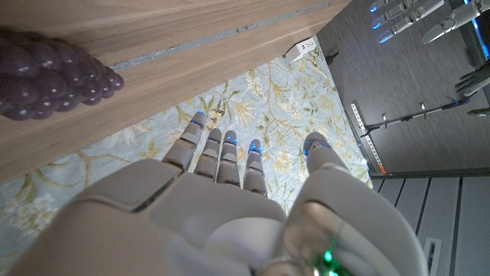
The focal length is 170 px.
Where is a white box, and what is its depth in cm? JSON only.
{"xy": [303, 50], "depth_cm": 73.1}
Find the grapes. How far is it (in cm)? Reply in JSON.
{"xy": [47, 80], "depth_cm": 13.3}
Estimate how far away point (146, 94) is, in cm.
35.3
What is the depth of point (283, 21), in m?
0.43
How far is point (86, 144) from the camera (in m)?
0.39
